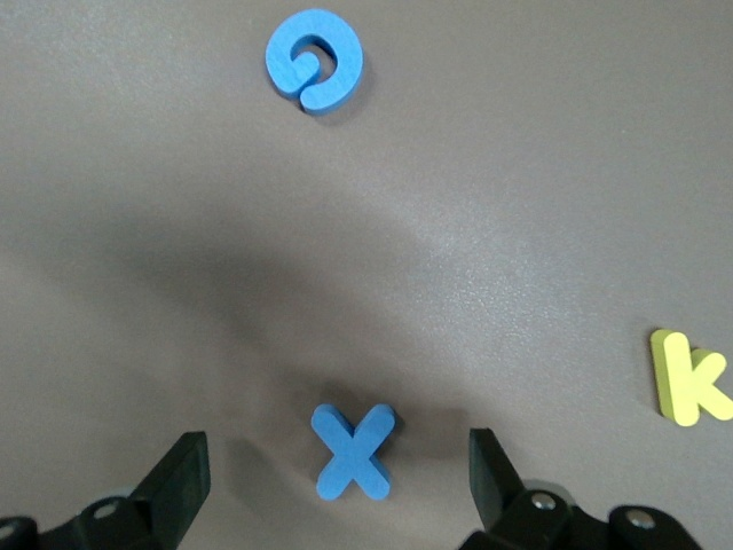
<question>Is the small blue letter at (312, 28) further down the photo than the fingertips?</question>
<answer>No.</answer>
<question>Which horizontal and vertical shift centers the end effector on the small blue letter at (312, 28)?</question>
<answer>8 mm left / 143 mm up.</answer>
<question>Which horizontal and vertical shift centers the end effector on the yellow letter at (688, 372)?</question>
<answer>121 mm right / 28 mm up.</answer>
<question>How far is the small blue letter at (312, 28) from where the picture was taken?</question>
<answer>146 mm.</answer>
